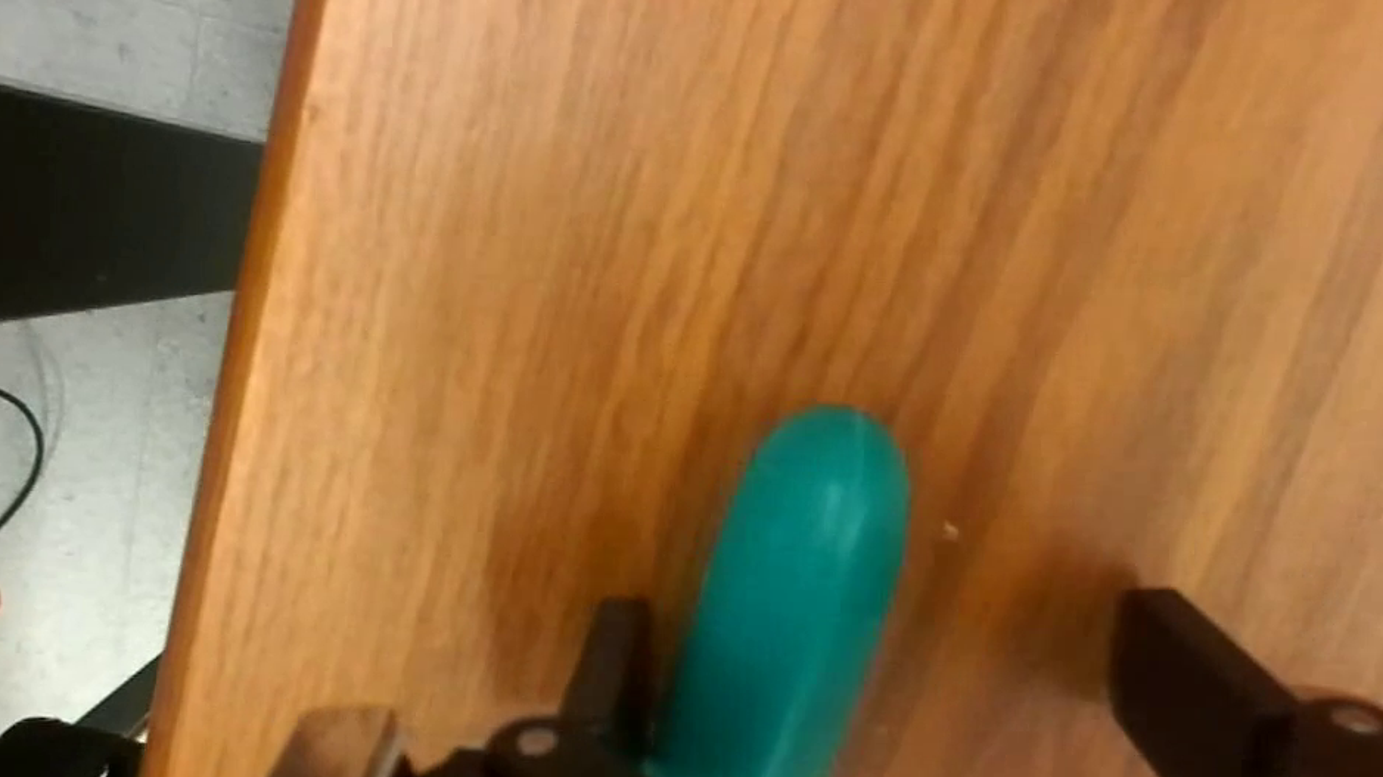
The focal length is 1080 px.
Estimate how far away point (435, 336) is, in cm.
15.1
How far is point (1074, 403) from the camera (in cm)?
15.8
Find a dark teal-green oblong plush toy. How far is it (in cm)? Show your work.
Location: (802, 575)
Endpoints: (699, 589), (877, 648)
Apparent span = √((877 − 699)² + (648 − 589)²) = 188 px
Actual span ≈ 2.6 cm
Distance = focal length × actual span ÷ apparent span = 1080 × 2.6 ÷ 188 = 14.9 cm
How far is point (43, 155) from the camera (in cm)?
25.3
